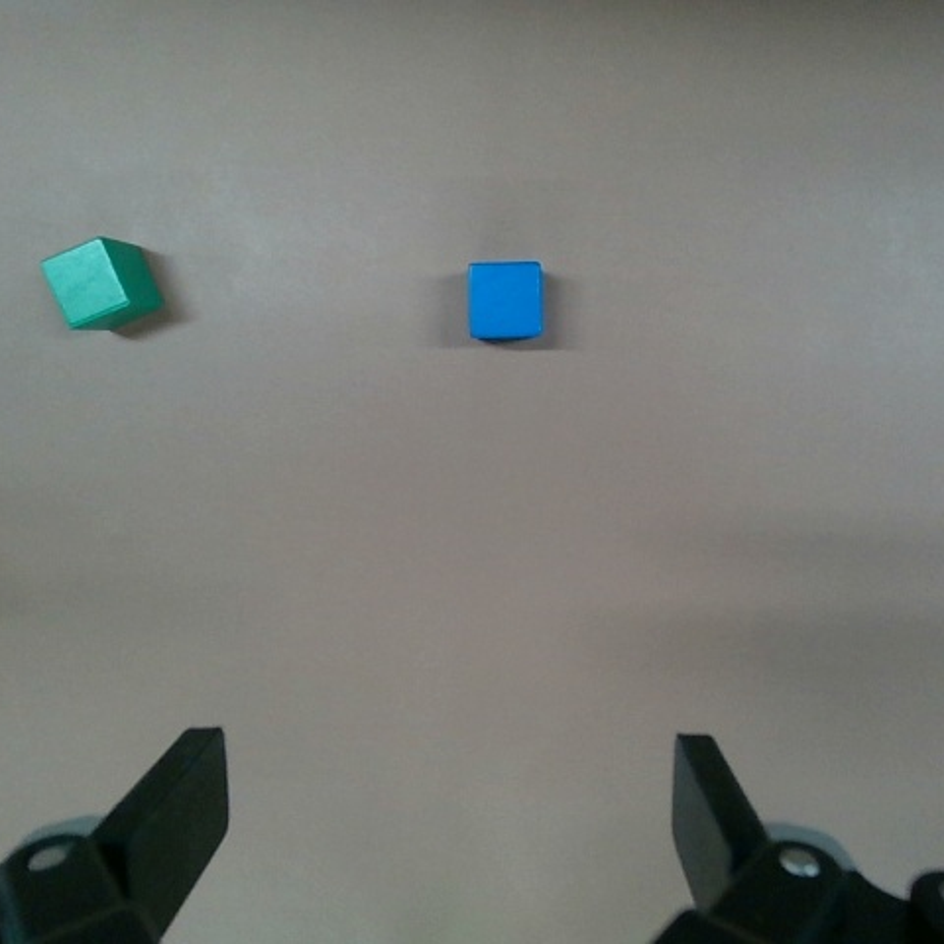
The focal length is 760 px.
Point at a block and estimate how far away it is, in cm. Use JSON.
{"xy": [103, 286], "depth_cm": 52.1}
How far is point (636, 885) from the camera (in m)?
0.64
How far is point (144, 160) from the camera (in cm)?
55.3
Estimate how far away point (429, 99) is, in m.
0.54
